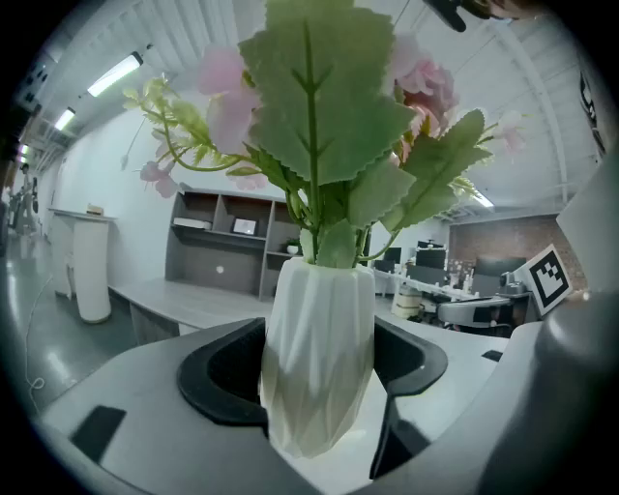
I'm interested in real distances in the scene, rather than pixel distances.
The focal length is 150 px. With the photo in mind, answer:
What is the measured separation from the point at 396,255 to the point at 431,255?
4.041ft

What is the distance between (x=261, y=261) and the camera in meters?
0.877

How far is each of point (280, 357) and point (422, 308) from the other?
12.344ft

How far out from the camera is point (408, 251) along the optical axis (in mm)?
3531

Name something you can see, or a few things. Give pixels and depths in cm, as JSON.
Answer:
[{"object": "white ribbed vase", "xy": [318, 358], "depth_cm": 7.3}]

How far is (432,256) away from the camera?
6.364 feet

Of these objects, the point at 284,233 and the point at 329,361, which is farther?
the point at 284,233

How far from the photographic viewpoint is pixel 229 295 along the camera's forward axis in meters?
0.739

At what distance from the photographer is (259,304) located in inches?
28.08

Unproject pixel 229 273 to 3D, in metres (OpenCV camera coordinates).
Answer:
(-0.520, 0.162, 0.850)

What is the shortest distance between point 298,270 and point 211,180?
3.632 feet

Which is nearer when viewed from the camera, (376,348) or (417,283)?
(376,348)

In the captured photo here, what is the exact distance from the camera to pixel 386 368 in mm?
72

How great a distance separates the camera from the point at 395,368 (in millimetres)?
65

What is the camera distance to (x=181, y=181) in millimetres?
788

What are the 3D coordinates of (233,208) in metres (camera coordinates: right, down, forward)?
(-0.493, -0.249, 0.843)

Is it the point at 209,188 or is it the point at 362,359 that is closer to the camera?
the point at 362,359

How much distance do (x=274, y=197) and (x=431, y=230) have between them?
4823 mm
